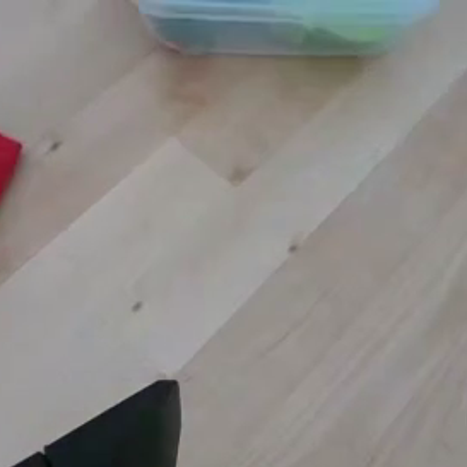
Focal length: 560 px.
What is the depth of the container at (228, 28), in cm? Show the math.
Real size ≈ 13.8 cm
Opposite edges: (151, 28), (409, 28)
Apparent size = 409 − 151 = 258 px
Depth = focal length × real size ÷ apparent size = 560 × 13.8 ÷ 258 = 30.0 cm
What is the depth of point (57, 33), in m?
0.316
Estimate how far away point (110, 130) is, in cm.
30.1
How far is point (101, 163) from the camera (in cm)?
29.4
